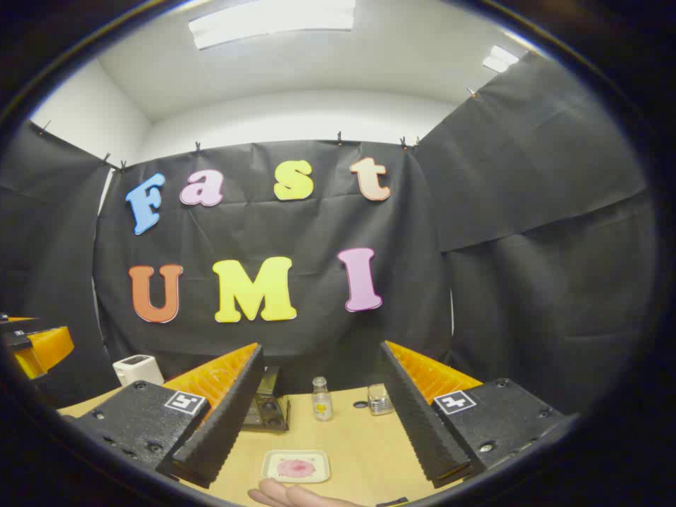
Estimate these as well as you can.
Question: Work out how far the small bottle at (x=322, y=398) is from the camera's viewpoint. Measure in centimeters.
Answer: 53.1 cm

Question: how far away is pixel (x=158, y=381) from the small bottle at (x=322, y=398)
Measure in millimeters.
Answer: 714 mm

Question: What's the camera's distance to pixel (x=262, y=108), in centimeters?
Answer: 142.7 cm

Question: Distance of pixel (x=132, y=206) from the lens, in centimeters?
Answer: 75.4 cm

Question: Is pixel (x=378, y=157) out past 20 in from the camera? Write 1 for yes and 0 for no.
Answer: 1

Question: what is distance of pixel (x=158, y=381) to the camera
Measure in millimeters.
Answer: 561 mm

